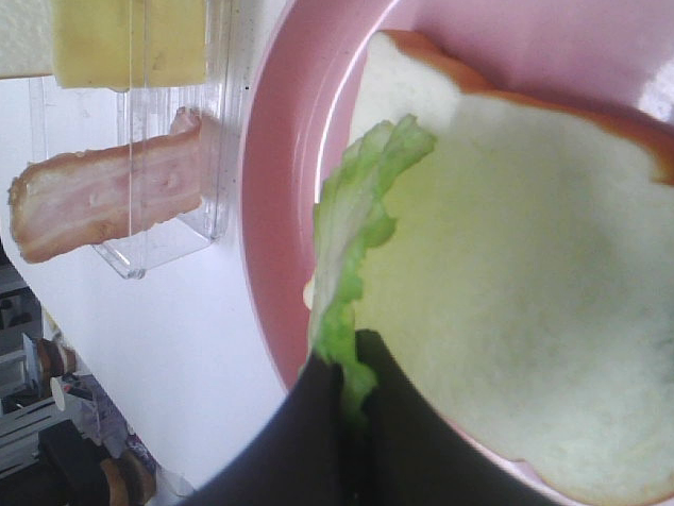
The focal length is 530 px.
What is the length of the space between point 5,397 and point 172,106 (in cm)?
140.7

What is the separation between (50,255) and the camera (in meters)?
0.219

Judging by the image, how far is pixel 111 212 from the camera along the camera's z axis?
23.9 centimetres

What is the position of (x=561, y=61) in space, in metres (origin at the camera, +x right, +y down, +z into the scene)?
(0.061, -0.052, 0.142)

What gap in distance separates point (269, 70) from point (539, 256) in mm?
115

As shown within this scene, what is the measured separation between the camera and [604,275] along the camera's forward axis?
12.3cm

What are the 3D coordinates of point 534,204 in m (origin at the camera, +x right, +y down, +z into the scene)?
(0.049, -0.012, 0.131)

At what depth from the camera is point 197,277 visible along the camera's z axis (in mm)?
320

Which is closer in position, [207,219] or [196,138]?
[196,138]

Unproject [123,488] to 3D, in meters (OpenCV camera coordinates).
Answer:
(-0.428, 0.472, 1.096)

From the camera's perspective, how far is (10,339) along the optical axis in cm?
257.2

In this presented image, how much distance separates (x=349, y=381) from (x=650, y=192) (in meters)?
0.079

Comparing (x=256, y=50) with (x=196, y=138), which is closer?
(x=256, y=50)

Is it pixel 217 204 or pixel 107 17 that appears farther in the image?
pixel 217 204

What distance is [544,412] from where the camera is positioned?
144mm

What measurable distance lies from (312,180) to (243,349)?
12.7cm

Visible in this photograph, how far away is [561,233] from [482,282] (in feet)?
0.084

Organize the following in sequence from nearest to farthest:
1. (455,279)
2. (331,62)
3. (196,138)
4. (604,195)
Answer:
(604,195) → (455,279) → (331,62) → (196,138)

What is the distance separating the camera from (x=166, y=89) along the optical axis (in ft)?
0.796

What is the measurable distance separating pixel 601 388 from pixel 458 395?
0.139ft

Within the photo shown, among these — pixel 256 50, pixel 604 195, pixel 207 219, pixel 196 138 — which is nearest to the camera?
pixel 604 195

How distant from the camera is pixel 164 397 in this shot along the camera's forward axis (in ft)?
1.282

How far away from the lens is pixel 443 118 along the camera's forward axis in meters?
0.147
